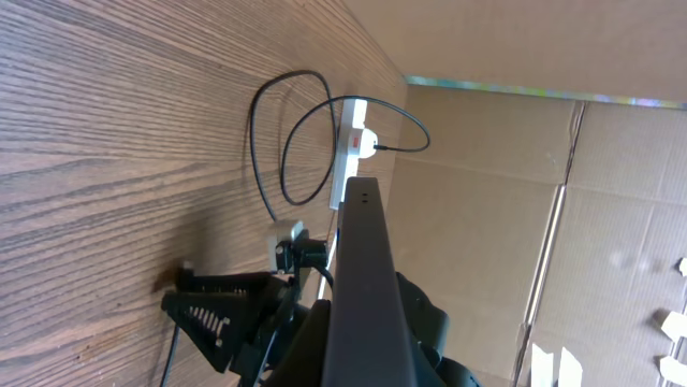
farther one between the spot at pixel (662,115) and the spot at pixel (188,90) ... the spot at pixel (662,115)
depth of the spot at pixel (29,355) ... 22.4 centimetres
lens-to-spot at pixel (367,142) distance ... 60.5 centimetres
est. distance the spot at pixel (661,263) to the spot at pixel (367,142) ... 77.7 centimetres
